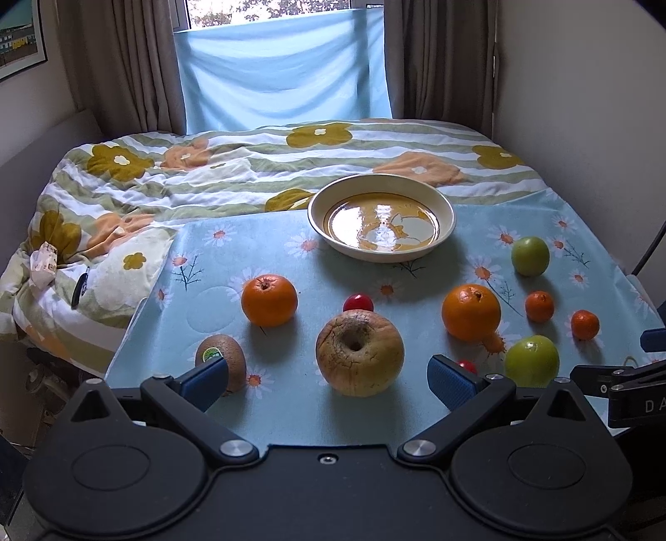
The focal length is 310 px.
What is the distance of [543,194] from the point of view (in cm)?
47.0

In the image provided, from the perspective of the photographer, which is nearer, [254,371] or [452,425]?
[452,425]

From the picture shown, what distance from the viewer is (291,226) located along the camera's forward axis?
43.8 cm

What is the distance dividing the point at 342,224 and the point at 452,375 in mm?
333

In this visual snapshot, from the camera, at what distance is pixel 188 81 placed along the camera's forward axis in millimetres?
1274

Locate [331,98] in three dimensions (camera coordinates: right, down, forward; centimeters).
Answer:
(1.7, -101.1, 142.5)

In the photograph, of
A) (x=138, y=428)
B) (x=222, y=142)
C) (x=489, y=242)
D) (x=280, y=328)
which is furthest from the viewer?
(x=222, y=142)

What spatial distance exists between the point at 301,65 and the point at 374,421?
1.643 m

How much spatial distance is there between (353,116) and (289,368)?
62.65 inches

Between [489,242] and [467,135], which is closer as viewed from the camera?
[489,242]

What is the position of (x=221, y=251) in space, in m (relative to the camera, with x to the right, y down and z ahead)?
(-0.148, -0.051, 0.412)

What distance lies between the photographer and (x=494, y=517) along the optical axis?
3.7 centimetres

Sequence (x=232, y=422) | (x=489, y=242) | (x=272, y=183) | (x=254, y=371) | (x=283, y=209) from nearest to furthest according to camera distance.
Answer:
(x=232, y=422), (x=254, y=371), (x=489, y=242), (x=283, y=209), (x=272, y=183)

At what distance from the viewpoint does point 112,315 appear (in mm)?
614

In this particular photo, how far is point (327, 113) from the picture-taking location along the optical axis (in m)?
1.478

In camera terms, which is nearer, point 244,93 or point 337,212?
point 337,212

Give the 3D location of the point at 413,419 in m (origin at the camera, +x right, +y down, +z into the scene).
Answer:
(0.073, 0.111, 0.240)

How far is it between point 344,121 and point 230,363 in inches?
49.22

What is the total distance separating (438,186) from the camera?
83.0 centimetres

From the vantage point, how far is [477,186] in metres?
0.812

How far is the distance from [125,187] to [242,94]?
2.747 feet

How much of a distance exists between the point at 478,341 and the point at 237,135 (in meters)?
1.249

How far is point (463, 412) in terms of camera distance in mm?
74
